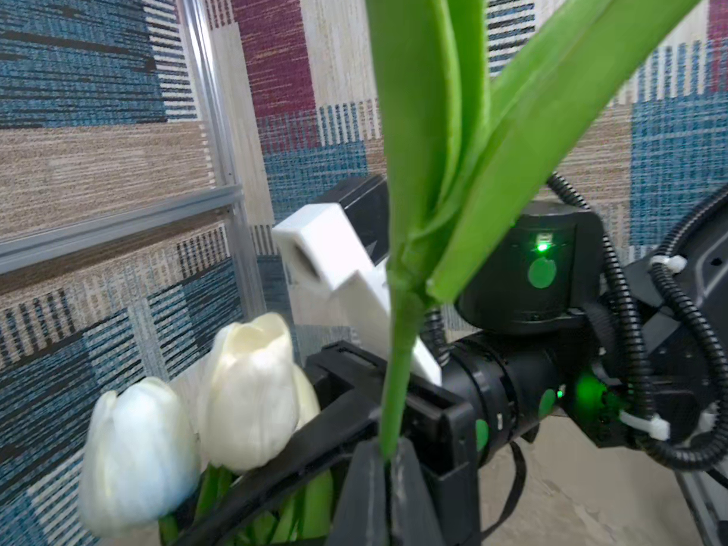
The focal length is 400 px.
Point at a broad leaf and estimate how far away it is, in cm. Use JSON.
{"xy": [574, 64], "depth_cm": 6.5}
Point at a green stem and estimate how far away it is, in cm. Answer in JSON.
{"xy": [411, 317], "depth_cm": 8.2}
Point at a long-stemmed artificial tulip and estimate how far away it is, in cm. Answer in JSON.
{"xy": [141, 449], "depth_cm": 12.5}
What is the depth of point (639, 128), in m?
0.55
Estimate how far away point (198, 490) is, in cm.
14.4
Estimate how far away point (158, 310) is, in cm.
66.5
